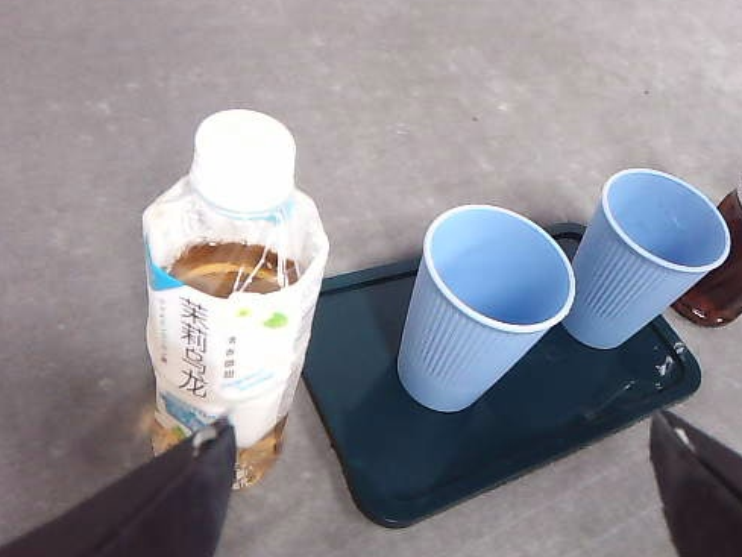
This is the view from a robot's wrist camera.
What gripper opening do I need for the white cap @ (243, 166)? -> 3.1 cm
